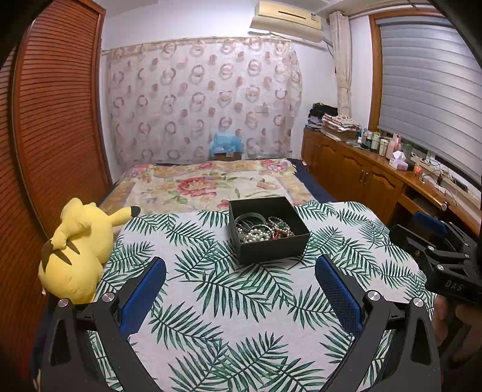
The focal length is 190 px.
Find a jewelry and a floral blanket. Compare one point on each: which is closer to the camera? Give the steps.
Jewelry: at (260, 233), depth ~ 34.4 cm
Floral blanket: at (159, 189), depth ~ 112.8 cm
Comparison: 34.4 < 112.8
Answer: jewelry
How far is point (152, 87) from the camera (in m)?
1.549
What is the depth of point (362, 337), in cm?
4.2
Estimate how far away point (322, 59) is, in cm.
163.5
